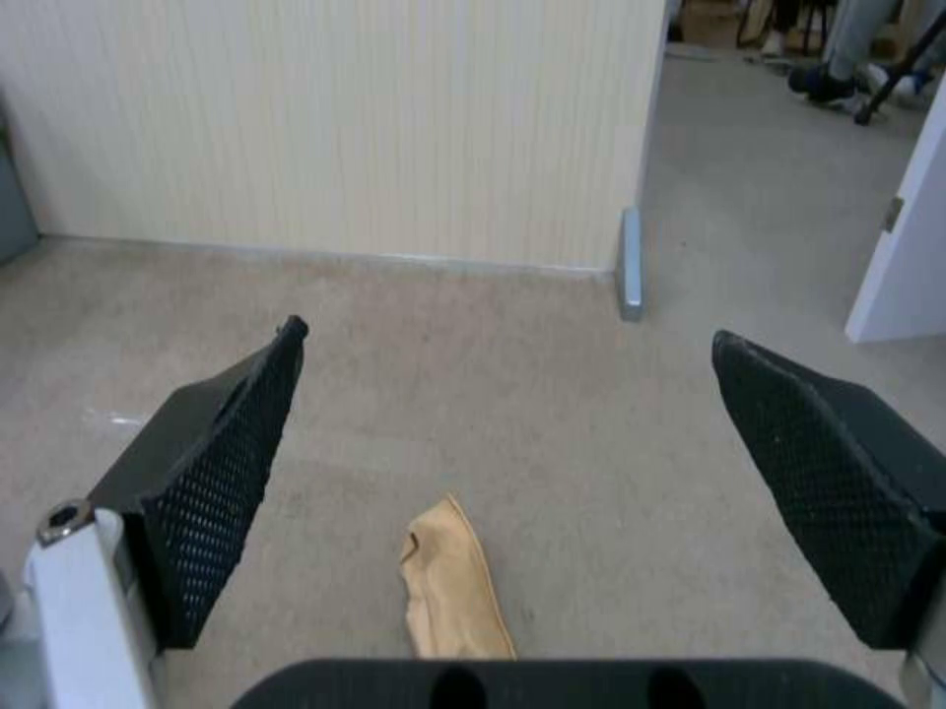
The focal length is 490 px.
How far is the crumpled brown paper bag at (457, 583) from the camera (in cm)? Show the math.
Physical size: about 8.1 cm
Edge pixels: (407, 600), (489, 574)
Size in the image = sqrt((489 - 407)^2 + (600 - 574)^2) = 86 px
Distance = focal length * physical size / size in the image = 490 * 8.1 / 86 = 46.2 cm
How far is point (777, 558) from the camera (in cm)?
54.7
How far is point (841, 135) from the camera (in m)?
1.85
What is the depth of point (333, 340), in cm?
81.5
